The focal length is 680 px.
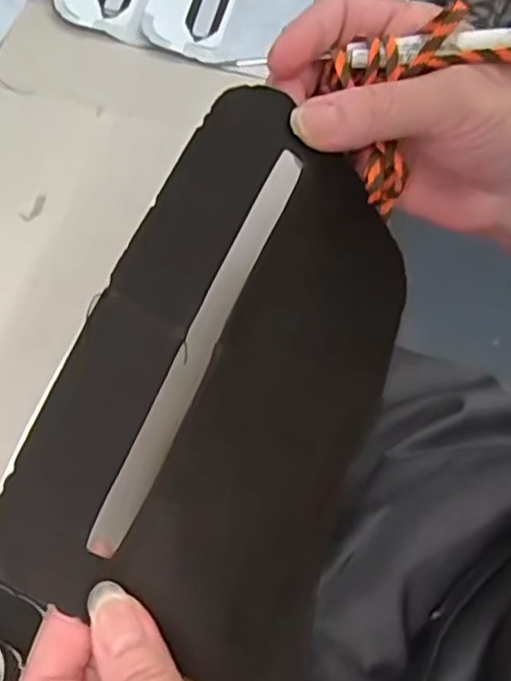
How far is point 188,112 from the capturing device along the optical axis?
381mm

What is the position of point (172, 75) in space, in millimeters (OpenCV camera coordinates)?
(-49, -154, 396)

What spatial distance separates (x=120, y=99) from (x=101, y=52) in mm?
45

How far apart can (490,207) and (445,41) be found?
0.070 metres

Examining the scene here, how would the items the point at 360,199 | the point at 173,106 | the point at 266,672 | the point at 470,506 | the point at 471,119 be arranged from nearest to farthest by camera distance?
the point at 266,672 → the point at 471,119 → the point at 360,199 → the point at 173,106 → the point at 470,506

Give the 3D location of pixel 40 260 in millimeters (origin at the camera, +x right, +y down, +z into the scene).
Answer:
(-109, -41, 336)

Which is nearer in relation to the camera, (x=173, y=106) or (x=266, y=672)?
(x=266, y=672)

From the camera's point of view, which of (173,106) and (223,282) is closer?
(223,282)

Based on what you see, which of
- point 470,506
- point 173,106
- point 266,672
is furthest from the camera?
point 470,506

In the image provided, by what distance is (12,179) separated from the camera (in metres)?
0.358

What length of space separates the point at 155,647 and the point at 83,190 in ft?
0.795

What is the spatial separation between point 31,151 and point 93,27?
0.102 metres

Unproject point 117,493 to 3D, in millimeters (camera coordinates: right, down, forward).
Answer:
(-46, 51, 223)

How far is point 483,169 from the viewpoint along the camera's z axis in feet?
0.898

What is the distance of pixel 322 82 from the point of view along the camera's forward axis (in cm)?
28.3

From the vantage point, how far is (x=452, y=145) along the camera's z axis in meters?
0.263

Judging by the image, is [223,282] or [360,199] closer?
[223,282]

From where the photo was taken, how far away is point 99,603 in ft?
0.665

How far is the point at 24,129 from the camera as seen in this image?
1.233 feet

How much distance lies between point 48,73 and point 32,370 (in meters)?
0.193

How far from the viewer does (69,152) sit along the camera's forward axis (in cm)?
36.8

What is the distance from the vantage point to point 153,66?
1.317ft

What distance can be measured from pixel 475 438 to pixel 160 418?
1.170 ft
